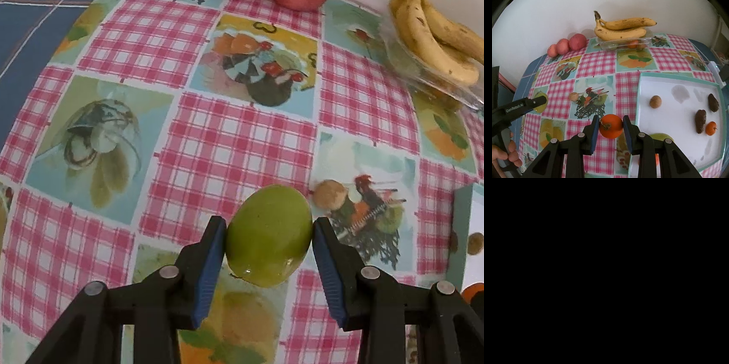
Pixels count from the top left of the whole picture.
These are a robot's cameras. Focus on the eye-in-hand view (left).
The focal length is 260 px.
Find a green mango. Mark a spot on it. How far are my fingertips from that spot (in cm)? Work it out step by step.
Where the fingertips would meet: pixel (266, 221), depth ≈ 13.1 cm
Green mango: pixel (269, 235), depth ≈ 10.3 cm
Ahead = object depth − fingertip depth = 10.3 − 13.1 = -2.8 cm
Right of the fingertips ≈ 0.2 cm
Down from the fingertips ≈ -0.2 cm
Total distance = √(ahead² + right² + down²) = √((-2.8)² + 0.2² + (-0.2)²) = 2.8 cm
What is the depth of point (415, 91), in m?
0.30
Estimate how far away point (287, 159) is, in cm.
21.8
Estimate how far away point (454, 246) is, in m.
0.21
